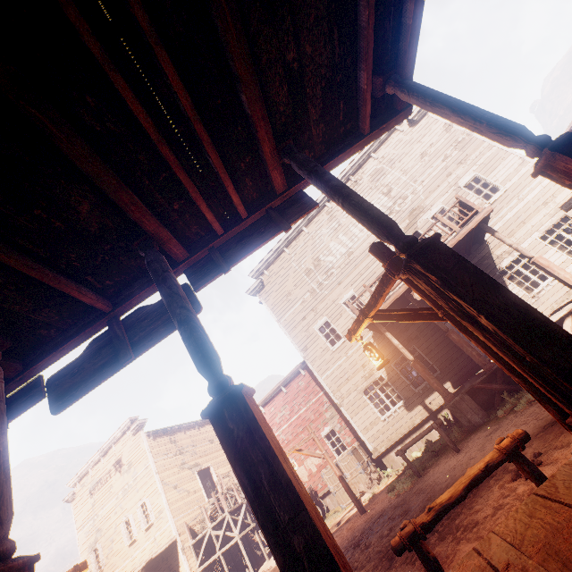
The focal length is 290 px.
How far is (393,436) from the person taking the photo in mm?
12727

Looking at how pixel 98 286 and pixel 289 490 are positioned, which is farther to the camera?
pixel 98 286

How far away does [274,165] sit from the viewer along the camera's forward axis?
3500mm

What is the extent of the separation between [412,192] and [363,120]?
1256 centimetres

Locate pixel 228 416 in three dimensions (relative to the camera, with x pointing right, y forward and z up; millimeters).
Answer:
(-414, 2055, -941)

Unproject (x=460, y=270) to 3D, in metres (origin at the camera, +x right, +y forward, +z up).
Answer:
(1.32, 2.17, 0.12)

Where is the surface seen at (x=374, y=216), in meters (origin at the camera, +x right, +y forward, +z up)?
(0.81, 2.64, 0.64)

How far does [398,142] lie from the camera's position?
1588 cm

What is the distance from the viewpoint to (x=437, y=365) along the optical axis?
12.5 metres

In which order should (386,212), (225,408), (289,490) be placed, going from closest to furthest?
(289,490), (225,408), (386,212)

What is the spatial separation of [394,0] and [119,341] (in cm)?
493

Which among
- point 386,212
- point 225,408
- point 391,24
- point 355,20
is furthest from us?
point 386,212

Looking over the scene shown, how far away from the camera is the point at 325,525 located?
6.03 feet

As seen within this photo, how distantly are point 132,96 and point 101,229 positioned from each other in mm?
1386

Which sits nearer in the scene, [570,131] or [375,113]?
[570,131]

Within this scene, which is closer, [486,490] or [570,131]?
[570,131]

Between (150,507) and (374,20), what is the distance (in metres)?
26.4

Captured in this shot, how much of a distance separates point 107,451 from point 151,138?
28419mm

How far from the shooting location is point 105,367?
11.0 ft

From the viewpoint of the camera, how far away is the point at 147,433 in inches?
861

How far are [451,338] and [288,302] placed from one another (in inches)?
353

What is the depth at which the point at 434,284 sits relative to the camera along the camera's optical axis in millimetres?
2246

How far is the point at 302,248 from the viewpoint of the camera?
56.9 ft
